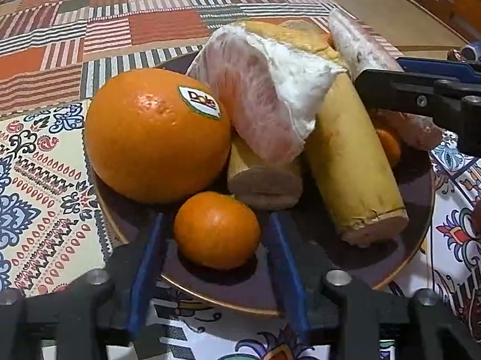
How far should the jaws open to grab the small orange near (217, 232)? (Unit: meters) About 0.032 meters
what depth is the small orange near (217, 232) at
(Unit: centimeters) About 10.1 centimeters
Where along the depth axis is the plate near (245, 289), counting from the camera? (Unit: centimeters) About 11.1 centimeters
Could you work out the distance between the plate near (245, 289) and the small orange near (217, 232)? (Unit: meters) About 0.031 meters
